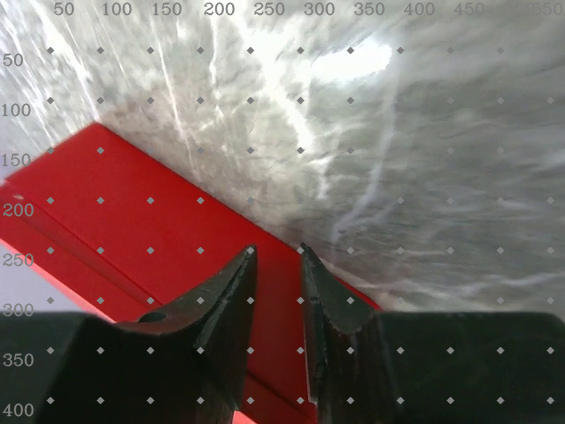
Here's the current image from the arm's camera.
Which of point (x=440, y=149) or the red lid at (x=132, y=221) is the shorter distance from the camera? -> point (x=440, y=149)
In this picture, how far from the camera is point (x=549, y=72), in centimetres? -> 6.0
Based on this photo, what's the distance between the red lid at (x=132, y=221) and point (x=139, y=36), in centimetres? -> 7.9
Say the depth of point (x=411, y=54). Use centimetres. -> 7.2
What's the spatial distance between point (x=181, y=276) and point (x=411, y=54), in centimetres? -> 12.1
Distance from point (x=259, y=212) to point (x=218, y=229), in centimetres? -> 2.3
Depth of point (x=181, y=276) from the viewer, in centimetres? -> 14.9
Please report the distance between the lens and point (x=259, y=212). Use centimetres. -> 15.8
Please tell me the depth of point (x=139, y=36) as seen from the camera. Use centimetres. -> 12.1
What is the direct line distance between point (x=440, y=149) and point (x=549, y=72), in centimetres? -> 2.6
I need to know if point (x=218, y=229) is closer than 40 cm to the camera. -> Yes.
